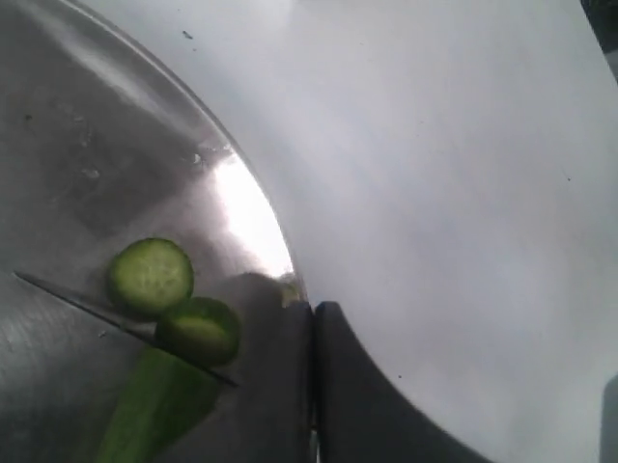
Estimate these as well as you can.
Operator: Find the distance between the spot at pixel column 368, row 71 and the camera. In inches, please.
Robot: 10.6 inches.
Operator: whats closer to the camera the spot at pixel column 290, row 54 or the spot at pixel column 475, row 171
Robot: The spot at pixel column 290, row 54.
Operator: Using depth, how far is the spot at pixel column 454, row 394 from the spot at pixel column 596, row 267 in inches?
Robot: 8.2 inches.
Operator: Length of the straight line joining the spot at pixel column 290, row 54 and the spot at pixel column 556, row 308 in inches?
Robot: 9.5 inches.
Operator: The spot at pixel column 596, row 267 and the spot at pixel column 454, row 394: which of them is farther from the lens?
Robot: The spot at pixel column 596, row 267.
Operator: In this picture, how far from the camera is the spot at pixel column 556, row 308 in inches?
Robot: 12.6 inches.
